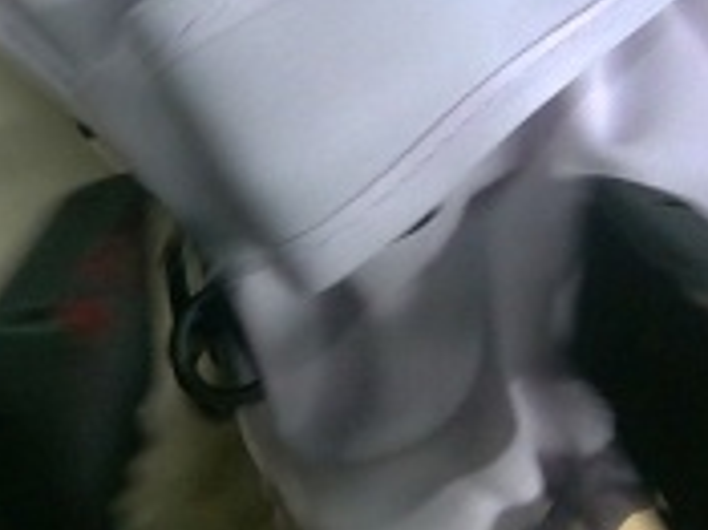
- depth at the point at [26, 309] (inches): 2.9
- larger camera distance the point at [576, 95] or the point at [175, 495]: point at [175, 495]
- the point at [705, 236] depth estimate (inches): 3.2
